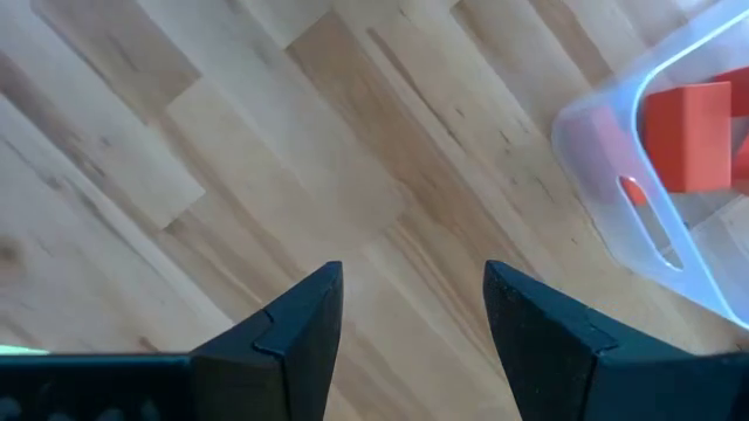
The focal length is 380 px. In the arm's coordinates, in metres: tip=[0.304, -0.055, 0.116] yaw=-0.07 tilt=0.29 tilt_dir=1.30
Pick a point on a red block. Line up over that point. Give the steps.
Red block: at (693, 121)
Spot straight below the gripper: (386, 225)
Offset right in the image ≈ 0.174 m
Offset up in the image ≈ 0.062 m
Image right, in the arm's axes = (cos(yaw), sin(yaw)) = (cos(-0.07), sin(-0.07)) = (0.998, -0.070)
Image up, in the arm's axes = (-sin(yaw), cos(yaw)) = (0.070, 0.998)
Move = offset right × image right + offset up × image up = 0.174 × (0.998, -0.070) + 0.062 × (0.070, 0.998) = (0.178, 0.050) m
New position = tip + move = (0.304, -0.055) + (0.178, 0.050) = (0.482, -0.005) m
Distance to move = √(0.178² + 0.050²) = 0.185 m
Lined up before the move (within 0.02 m)? 0.185 ≥ 0.02, so no
